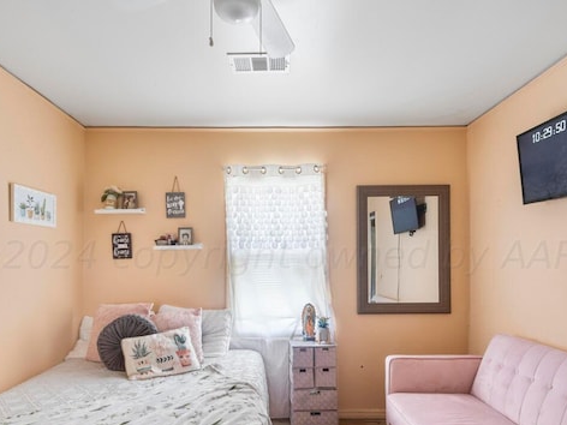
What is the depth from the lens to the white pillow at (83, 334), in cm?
320.5
